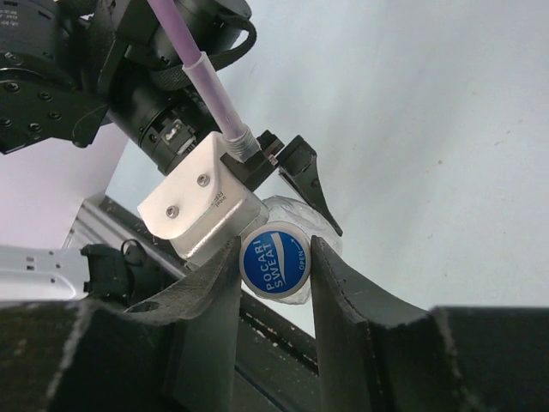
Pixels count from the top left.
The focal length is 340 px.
Operator: Distance of the point at (454, 63) from the lens?
(a) 181.8 cm
(b) 39.0 cm
(c) 392.3 cm
(d) 84.3 cm
Robot: b
Operator: Guess how far the point at (404, 202) is from the lens.
(a) 38.3 cm
(b) 84.5 cm
(c) 56.9 cm
(d) 25.8 cm
Robot: a
Operator: Straight-line distance, the point at (69, 230) to the point at (430, 37)?
(a) 217.6 cm
(b) 130.2 cm
(c) 363.7 cm
(d) 77.9 cm
Robot: d
